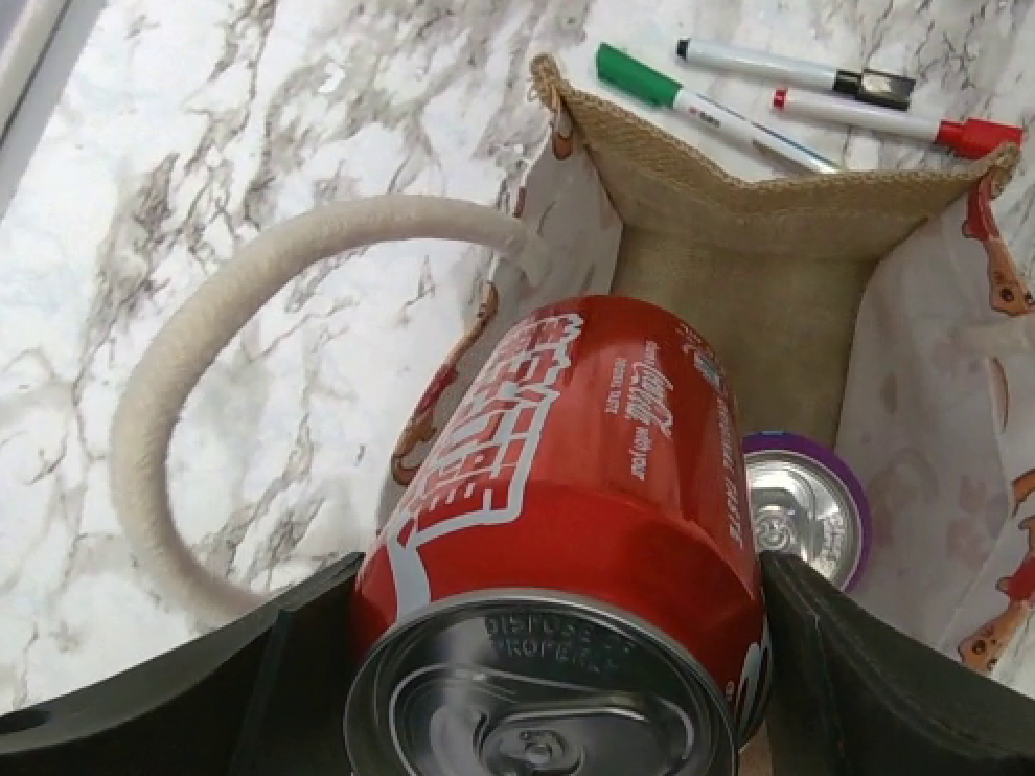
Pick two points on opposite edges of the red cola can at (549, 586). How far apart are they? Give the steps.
Actual size ≈ 6.0 cm
Edge pixels: (360, 573), (763, 602)
Size in the image = sqrt((763 - 360)^2 + (602 - 573)^2) = 404 px
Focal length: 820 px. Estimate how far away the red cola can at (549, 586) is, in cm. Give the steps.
Depth = focal length * actual size / size in the image = 820 * 6.0 / 404 = 12.2 cm
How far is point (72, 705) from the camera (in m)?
0.081
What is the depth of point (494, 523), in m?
0.111
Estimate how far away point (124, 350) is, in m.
0.411
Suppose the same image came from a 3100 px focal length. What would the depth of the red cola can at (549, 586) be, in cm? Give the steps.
Depth = focal length * actual size / size in the image = 3100 * 6.0 / 404 = 46.0 cm
